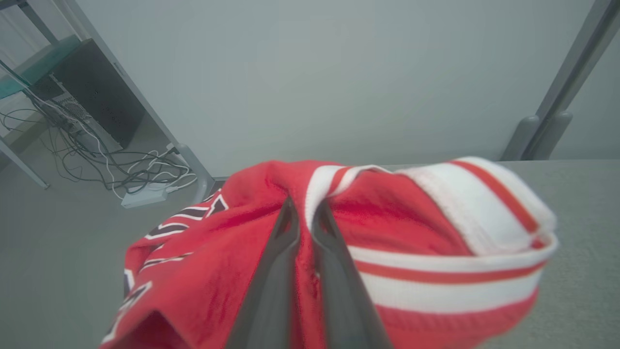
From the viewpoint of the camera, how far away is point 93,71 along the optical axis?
1.11 meters

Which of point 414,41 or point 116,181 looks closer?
point 414,41

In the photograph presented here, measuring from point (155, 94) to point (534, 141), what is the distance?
0.96 m

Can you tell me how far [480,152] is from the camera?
0.61 meters

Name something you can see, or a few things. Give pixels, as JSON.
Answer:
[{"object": "striped ribbed band", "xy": [484, 203]}]

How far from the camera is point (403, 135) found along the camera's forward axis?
607mm

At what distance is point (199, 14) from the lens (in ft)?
1.46

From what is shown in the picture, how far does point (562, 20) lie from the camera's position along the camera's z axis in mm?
378

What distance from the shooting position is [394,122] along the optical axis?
22.84 inches

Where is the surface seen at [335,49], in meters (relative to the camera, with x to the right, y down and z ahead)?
(0.051, -0.269, 0.467)

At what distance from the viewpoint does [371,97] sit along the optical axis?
0.54 meters

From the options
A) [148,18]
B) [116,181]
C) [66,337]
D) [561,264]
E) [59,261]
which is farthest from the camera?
[116,181]

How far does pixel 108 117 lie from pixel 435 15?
1.44 meters

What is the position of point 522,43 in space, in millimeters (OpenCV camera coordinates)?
(391, -261, 416)

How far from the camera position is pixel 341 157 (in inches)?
26.94

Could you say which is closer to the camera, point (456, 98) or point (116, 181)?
point (456, 98)

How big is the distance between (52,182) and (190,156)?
3.505ft

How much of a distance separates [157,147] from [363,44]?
1147 mm
